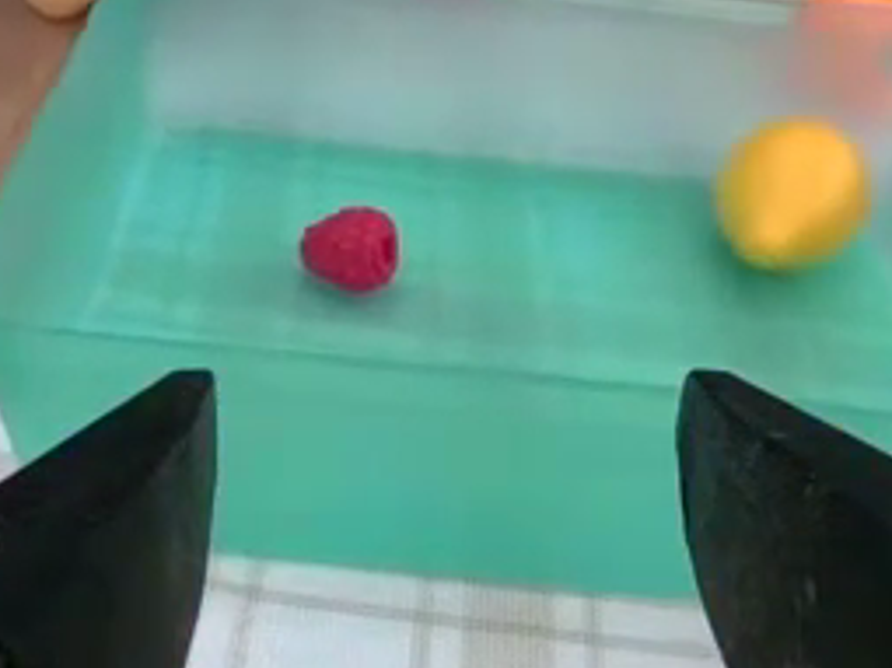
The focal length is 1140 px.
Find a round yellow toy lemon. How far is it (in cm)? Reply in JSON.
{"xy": [795, 176], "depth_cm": 32.6}
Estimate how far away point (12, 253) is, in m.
0.24
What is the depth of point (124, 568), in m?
0.08
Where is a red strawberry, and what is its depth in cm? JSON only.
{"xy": [351, 246], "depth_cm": 30.9}
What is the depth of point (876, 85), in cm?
36.3
